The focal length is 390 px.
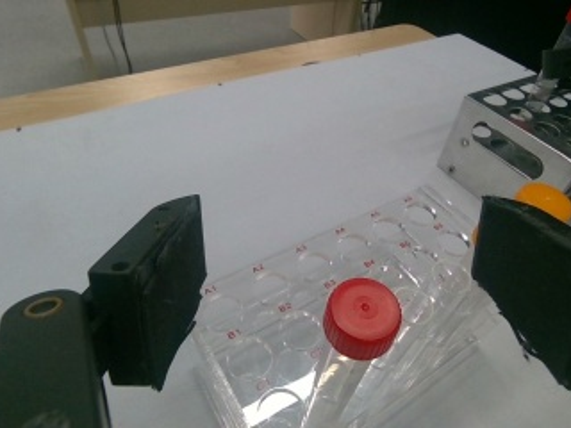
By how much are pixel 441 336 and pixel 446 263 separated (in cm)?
3.7

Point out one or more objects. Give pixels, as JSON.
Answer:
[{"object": "clear plastic rack", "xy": [314, 275]}]

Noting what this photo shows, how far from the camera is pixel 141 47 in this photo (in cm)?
204.4

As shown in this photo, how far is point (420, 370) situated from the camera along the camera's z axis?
0.219 metres

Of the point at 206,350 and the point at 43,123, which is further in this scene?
the point at 43,123

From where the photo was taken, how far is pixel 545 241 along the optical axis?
0.076m

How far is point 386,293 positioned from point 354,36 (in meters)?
0.596

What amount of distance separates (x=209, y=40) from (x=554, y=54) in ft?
6.990

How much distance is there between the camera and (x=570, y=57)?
0.285m

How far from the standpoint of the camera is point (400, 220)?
0.209 m

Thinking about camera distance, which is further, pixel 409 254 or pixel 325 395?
pixel 409 254

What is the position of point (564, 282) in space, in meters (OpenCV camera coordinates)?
(0.053, 0.013, 0.071)

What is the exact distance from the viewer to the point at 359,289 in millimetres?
108

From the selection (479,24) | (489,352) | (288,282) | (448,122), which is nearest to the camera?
(288,282)

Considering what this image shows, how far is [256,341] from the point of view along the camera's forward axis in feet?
0.517

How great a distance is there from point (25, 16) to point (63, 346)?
2802mm

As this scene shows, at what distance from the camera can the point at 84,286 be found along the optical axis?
0.252 metres

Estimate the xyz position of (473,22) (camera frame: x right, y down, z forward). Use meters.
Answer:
(0.551, -0.561, 1.106)
